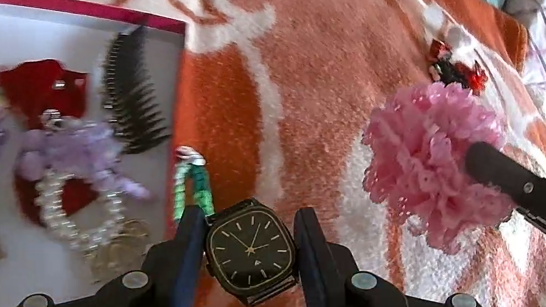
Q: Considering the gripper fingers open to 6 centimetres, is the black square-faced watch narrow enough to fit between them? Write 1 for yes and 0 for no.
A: 1
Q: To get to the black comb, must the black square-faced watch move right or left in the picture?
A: left
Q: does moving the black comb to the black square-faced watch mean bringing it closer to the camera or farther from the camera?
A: closer
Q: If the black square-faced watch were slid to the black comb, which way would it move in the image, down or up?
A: up
